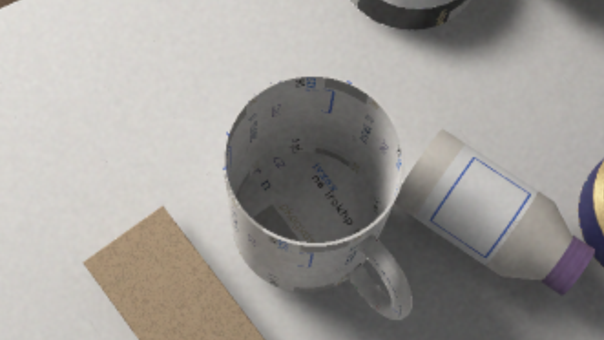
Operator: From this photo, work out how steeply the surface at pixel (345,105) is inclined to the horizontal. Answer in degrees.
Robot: 90
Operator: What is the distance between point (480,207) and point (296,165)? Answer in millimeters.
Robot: 108
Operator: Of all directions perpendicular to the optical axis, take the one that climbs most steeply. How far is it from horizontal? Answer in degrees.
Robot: 20
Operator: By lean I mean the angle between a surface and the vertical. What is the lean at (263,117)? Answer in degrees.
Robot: 0
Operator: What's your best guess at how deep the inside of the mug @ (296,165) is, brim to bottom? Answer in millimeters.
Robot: 98
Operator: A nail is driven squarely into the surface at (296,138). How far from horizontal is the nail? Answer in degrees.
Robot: 1
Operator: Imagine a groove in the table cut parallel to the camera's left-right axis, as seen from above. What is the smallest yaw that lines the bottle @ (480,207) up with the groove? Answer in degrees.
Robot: 35
